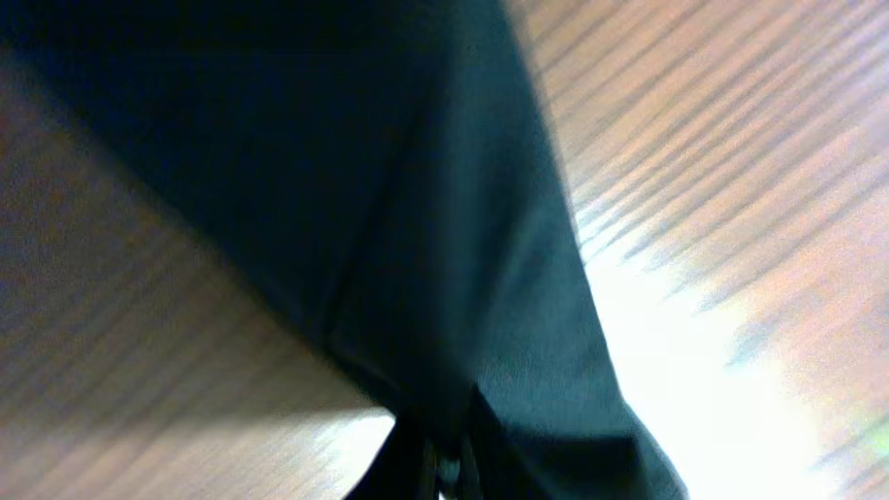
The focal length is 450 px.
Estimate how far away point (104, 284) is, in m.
0.077
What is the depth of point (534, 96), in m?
0.079
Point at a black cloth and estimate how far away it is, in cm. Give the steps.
Position in the image: (325, 122)
Endpoints: (270, 304), (536, 102)
Size in pixels = sqrt((536 - 270)**2 + (304 - 102)**2) = 334 px
Physical size ~ 6.0 cm
Depth = focal length * physical size / size in pixels = 450 * 6.0 / 334 = 8.1 cm
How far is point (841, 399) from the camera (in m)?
0.127
